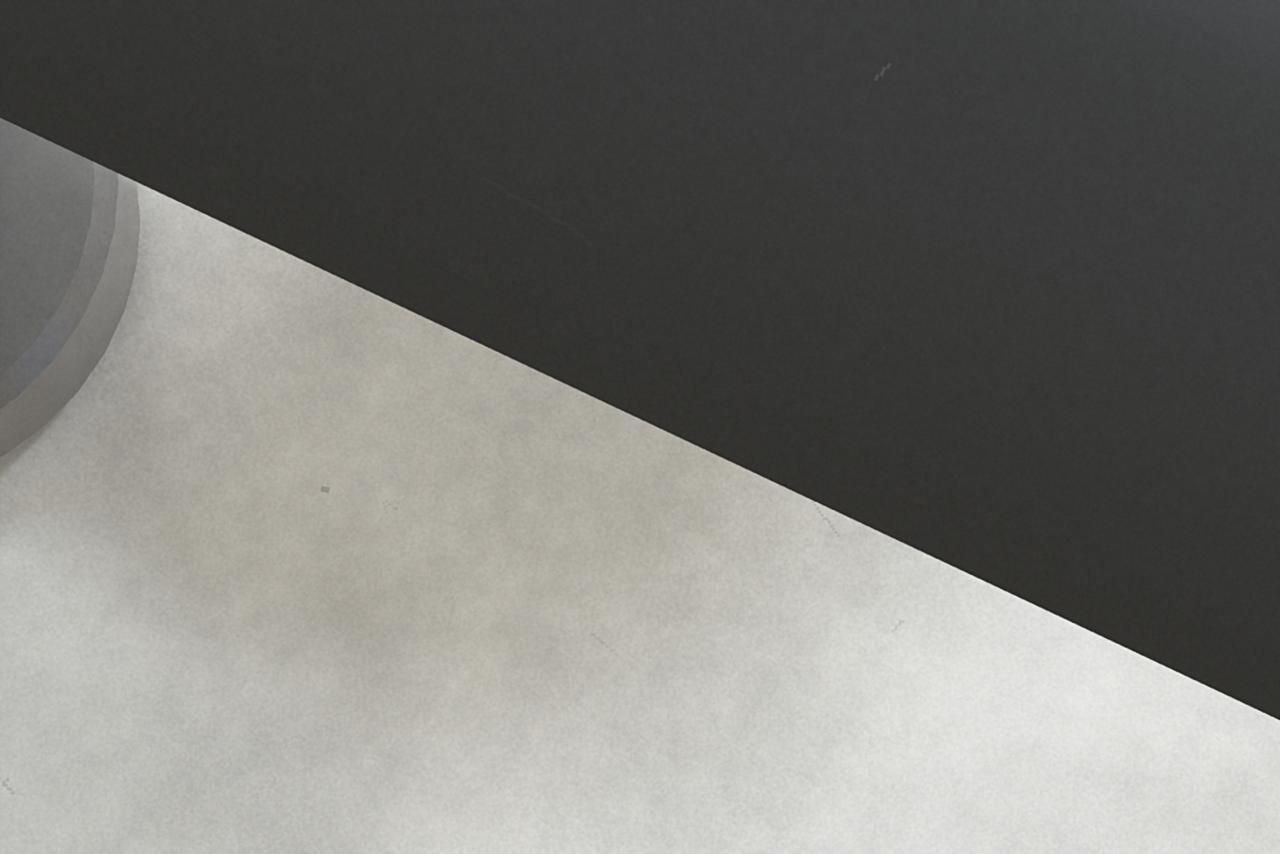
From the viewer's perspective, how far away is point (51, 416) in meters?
0.605

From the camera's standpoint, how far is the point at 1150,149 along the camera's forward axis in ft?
0.757

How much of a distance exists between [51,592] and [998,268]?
1.317 ft

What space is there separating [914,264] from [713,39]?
0.077 ft

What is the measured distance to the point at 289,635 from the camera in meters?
0.601

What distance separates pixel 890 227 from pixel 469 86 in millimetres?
34

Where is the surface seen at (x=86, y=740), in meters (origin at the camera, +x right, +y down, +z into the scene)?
(-0.111, 0.063, 0.596)

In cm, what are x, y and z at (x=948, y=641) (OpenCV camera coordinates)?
(6.2, 4.3, 60.1)

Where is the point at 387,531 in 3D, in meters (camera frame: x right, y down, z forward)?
(-0.052, 0.021, 0.605)

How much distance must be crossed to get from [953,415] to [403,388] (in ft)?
1.249

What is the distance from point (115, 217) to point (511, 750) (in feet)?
0.434

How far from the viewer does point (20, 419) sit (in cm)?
59.2

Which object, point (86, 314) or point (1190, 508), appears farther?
point (86, 314)

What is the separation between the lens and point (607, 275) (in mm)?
237

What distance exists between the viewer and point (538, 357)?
25.0 centimetres

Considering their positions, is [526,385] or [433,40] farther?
[526,385]

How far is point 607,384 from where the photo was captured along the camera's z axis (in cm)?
25.0

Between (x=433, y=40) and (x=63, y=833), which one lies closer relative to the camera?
(x=433, y=40)

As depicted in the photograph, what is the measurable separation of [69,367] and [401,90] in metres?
0.375

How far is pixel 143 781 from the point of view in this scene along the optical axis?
59.4 centimetres

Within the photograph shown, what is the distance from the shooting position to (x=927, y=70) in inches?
9.01
